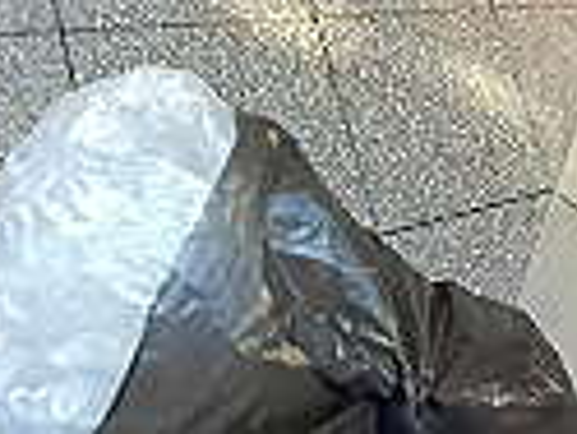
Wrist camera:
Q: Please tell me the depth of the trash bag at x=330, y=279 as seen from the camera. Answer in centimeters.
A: 13.4 cm.
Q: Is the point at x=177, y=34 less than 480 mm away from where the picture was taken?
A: Nope.
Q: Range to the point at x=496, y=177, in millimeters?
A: 1075 mm.
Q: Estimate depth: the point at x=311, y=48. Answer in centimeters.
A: 100.4 cm.
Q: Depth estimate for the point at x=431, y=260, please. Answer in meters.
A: 0.977 m.
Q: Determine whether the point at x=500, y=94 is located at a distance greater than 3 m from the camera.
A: Nope.
